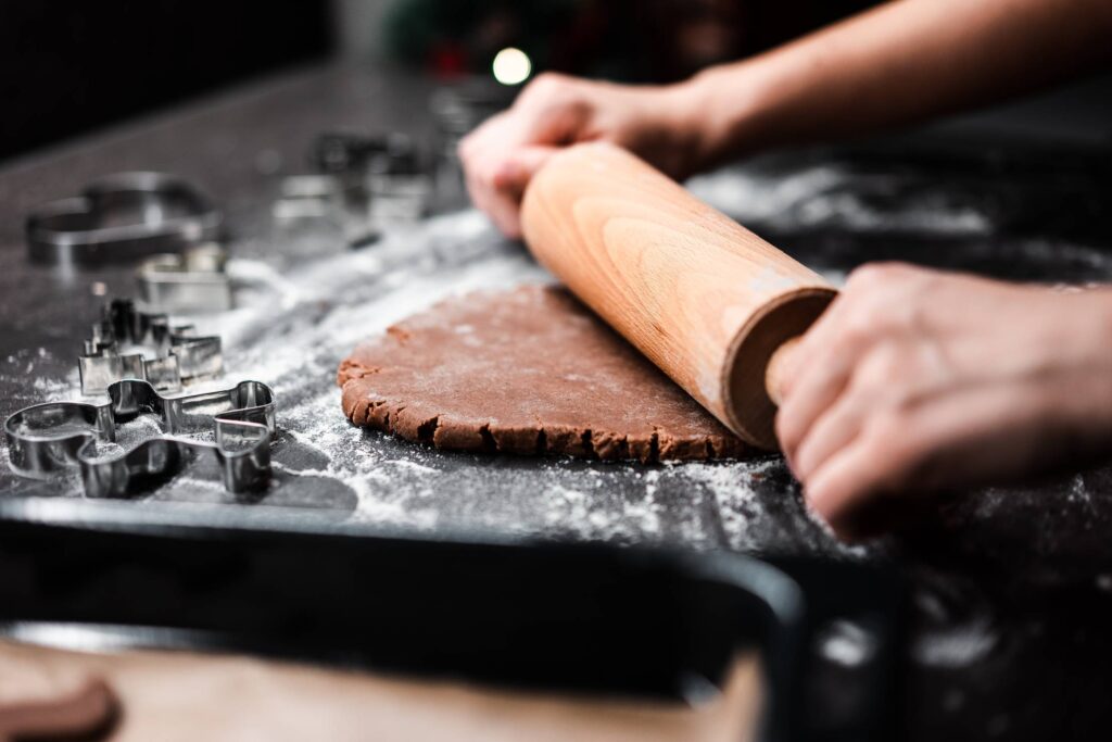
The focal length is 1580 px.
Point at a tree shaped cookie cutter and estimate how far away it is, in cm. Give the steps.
Location: (146, 351)
Edges: (85, 349), (223, 354)
Size in pixels = sqrt((223 - 85)^2 + (354 - 349)^2) = 138 px
Real size ≈ 7.4 cm
Distance = focal length * real size / size in pixels = 1580 * 7.4 / 138 = 84.7 cm
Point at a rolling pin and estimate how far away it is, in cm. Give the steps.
Location: (675, 278)
Edges: (544, 167), (782, 372)
Size in pixels = sqrt((782 - 544)^2 + (372 - 167)^2) = 314 px
Real size ≈ 15.8 cm
Distance = focal length * real size / size in pixels = 1580 * 15.8 / 314 = 79.5 cm
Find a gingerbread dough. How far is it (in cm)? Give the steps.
Location: (523, 382)
Edges: (348, 360), (741, 443)
Size in pixels = sqrt((741 - 348)^2 + (443 - 360)^2) = 402 px
Real size ≈ 20.7 cm
Distance = focal length * real size / size in pixels = 1580 * 20.7 / 402 = 81.4 cm
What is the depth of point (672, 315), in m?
0.78
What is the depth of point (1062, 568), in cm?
69.1
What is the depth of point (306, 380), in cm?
85.3
